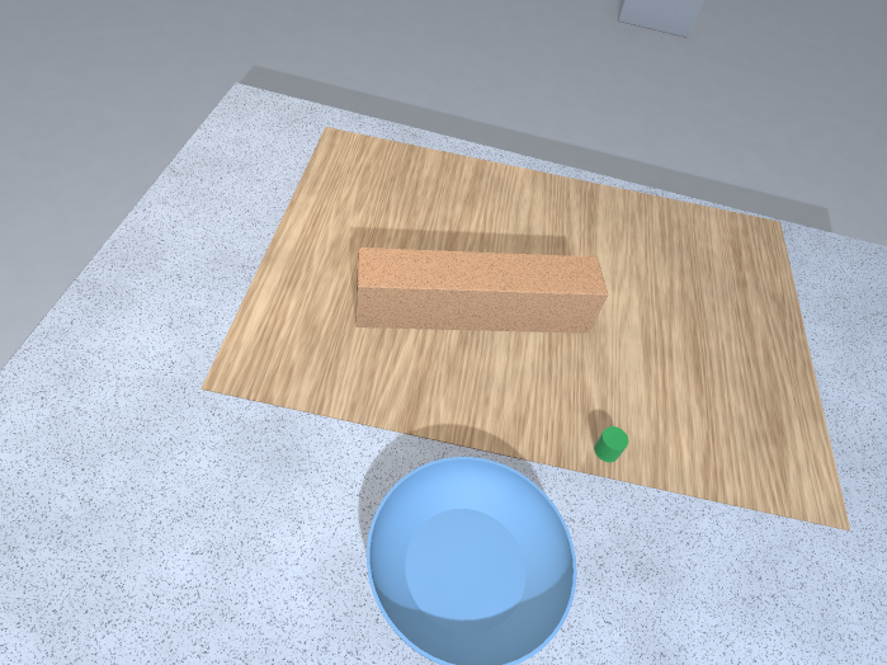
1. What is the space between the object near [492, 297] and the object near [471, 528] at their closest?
12 cm
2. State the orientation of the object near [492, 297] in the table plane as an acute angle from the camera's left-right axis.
4°
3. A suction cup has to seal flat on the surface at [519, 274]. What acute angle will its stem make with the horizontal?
90°
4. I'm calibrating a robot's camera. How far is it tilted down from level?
52°
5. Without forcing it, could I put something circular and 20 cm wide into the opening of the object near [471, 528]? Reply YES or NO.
NO
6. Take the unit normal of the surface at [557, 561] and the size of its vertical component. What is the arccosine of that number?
50°
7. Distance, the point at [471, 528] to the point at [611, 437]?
11 cm
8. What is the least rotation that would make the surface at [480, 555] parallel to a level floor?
0°
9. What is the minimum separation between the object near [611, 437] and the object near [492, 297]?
9 cm
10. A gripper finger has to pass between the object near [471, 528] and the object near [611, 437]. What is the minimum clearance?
6 cm
